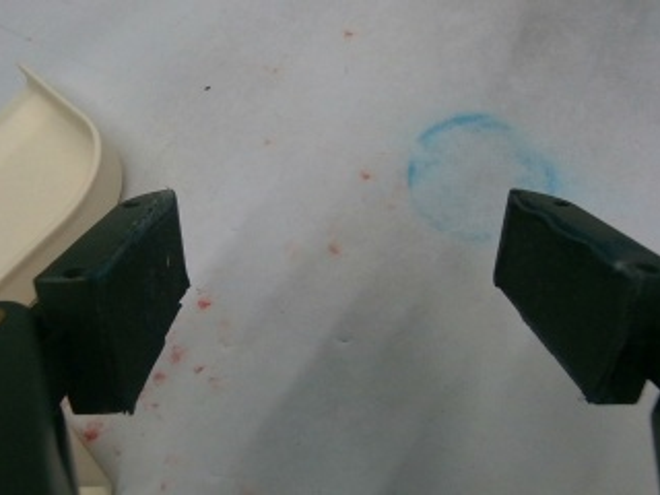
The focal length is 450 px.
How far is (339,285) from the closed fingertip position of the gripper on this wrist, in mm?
37

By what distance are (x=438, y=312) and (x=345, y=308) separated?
27 millimetres

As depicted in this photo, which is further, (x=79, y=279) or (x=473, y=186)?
(x=473, y=186)

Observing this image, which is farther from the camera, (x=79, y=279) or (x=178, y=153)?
(x=178, y=153)

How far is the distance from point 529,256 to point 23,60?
0.847 feet

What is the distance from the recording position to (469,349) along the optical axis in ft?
0.412

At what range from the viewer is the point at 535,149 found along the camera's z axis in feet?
0.488

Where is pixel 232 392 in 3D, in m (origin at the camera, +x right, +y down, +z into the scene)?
(-0.029, 0.043, 0.132)

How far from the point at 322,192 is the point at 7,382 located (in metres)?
0.112

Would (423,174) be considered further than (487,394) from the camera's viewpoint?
Yes

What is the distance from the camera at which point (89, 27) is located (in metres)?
0.226

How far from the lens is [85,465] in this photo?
0.127 m

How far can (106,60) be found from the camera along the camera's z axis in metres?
0.212

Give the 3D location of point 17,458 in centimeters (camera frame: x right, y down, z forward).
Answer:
(-3.5, 2.4, 4.9)

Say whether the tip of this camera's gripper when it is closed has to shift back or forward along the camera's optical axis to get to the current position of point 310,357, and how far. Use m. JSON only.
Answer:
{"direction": "forward", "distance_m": 0.024}

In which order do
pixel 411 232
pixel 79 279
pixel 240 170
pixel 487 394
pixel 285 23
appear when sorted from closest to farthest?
pixel 79 279
pixel 487 394
pixel 411 232
pixel 240 170
pixel 285 23

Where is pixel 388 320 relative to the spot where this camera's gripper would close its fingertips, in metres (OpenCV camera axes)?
(0.015, 0.026, 0.025)

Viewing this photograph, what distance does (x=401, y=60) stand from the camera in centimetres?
17.6

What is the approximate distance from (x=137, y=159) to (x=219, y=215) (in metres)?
0.050

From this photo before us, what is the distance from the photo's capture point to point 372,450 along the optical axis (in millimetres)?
119

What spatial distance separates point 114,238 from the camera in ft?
0.276

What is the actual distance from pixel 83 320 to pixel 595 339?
86mm

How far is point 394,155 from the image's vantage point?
0.157 m

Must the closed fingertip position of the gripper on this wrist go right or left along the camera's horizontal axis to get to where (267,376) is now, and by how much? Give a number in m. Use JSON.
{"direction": "left", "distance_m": 0.020}

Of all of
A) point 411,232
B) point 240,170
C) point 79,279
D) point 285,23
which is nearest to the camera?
point 79,279

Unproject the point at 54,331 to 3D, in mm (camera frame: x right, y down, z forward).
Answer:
(-46, 14, 73)

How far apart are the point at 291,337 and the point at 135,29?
0.179m
